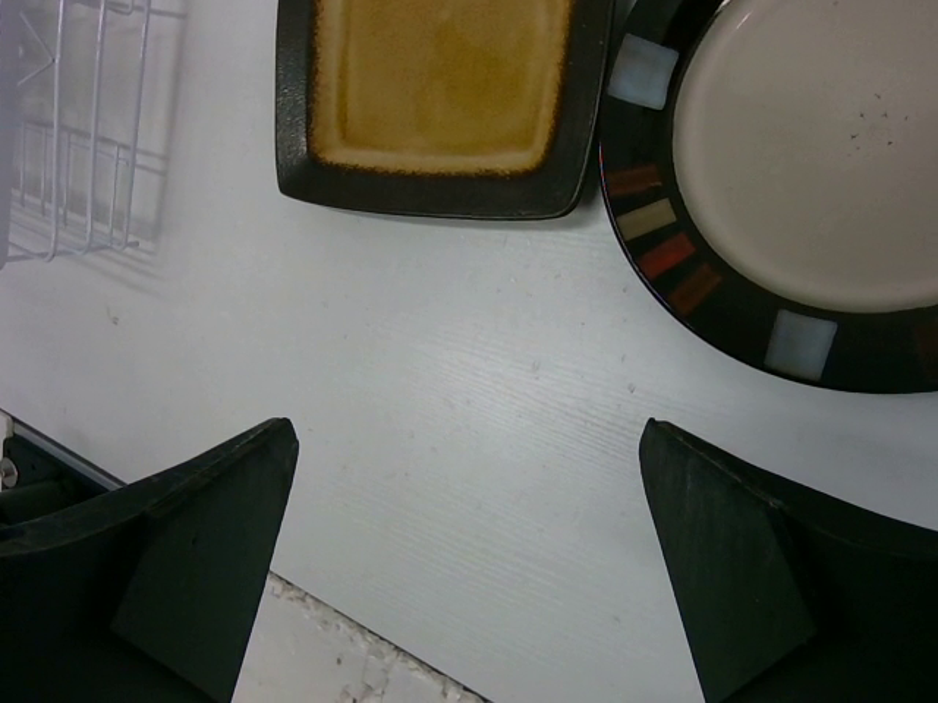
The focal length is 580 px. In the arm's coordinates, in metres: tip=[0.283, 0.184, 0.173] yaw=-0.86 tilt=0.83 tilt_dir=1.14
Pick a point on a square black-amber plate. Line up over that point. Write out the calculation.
Square black-amber plate: pixel (543, 194)
Spot straight below the gripper: (606, 353)
Gap right in the image: about -0.027 m
Gap up in the image: about 0.081 m
Image right, in the arm's axes = (cos(yaw), sin(yaw)) = (cos(-0.86), sin(-0.86)) = (0.652, -0.758)
Image up, in the arm's axes = (-sin(yaw), cos(yaw)) = (0.758, 0.652)
Move = gap right * image right + gap up * image up = -0.027 * (0.652, -0.758) + 0.081 * (0.758, 0.652) = (0.044, 0.073) m
New position = tip + move = (0.283, 0.184) + (0.044, 0.073) = (0.327, 0.257) m
Distance to move = sqrt(0.044^2 + 0.073^2) = 0.085 m
Lined up before the move (within 0.02 m)? 0.085 >= 0.02, so no
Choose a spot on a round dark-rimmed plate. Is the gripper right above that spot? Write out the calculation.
Round dark-rimmed plate: pixel (799, 150)
Spot straight below the gripper: (606, 353)
Gap right in the image: about 0.084 m
Gap up in the image: about 0.094 m
Image right, in the arm's axes = (cos(yaw), sin(yaw)) = (cos(-0.86), sin(-0.86)) = (0.652, -0.758)
Image up, in the arm's axes = (-sin(yaw), cos(yaw)) = (0.758, 0.652)
Move = gap right * image right + gap up * image up = 0.084 * (0.652, -0.758) + 0.094 * (0.758, 0.652) = (0.126, -0.002) m
New position = tip + move = (0.283, 0.184) + (0.126, -0.002) = (0.409, 0.182) m
Distance to move = sqrt(0.126^2 + (-0.002)^2) = 0.126 m
Lined up (within 0.02 m)? 0.126 >= 0.02, so no
